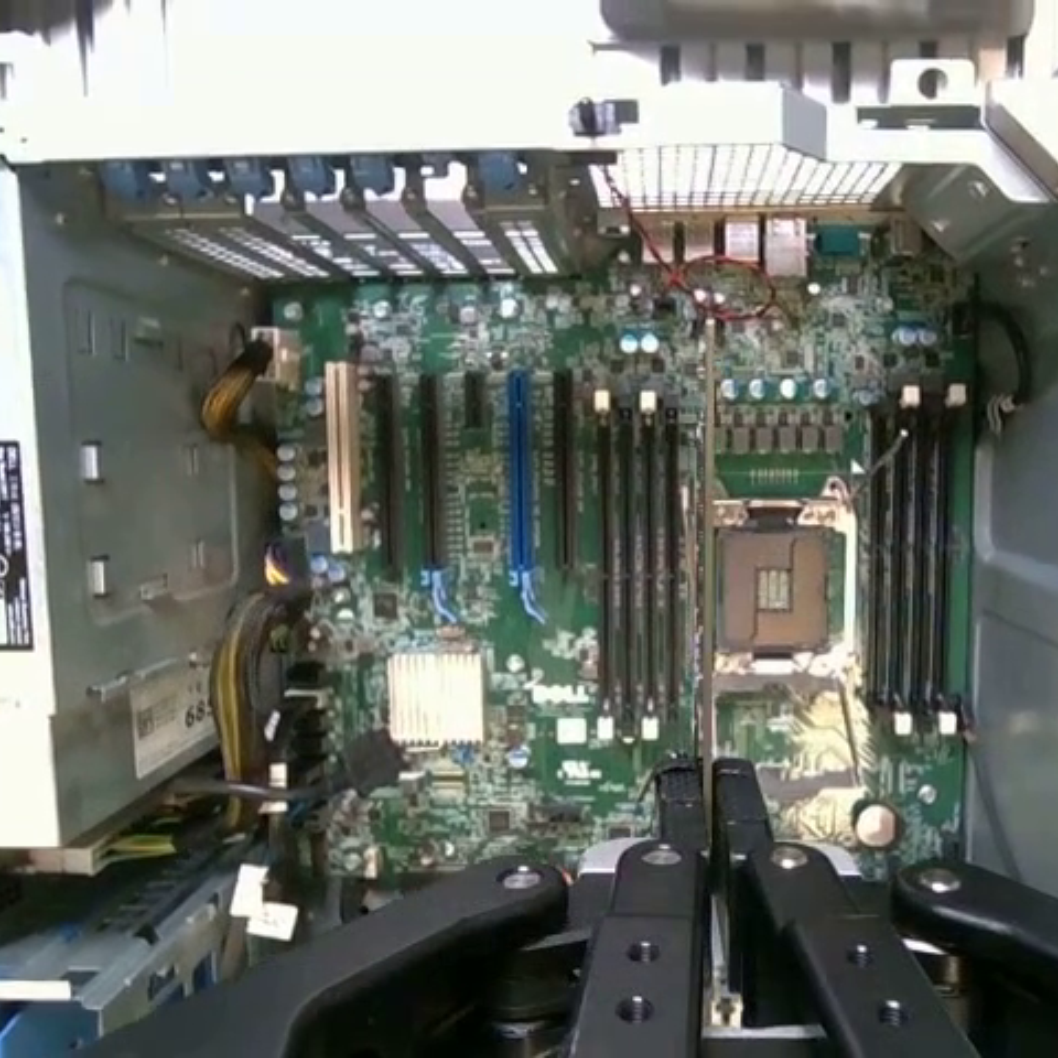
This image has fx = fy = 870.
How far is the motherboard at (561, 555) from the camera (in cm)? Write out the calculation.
True size ≈ 31.1 cm
Opposite edges: (284, 561), (967, 548)
Size in pixels = √((967 - 284)² + (561 - 548)²) = 683 px
Depth = focal length × true size / size in pixels = 870 × 31.1 / 683 = 39.6 cm
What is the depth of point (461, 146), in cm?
24.3
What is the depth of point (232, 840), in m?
0.378
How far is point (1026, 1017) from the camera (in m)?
0.092
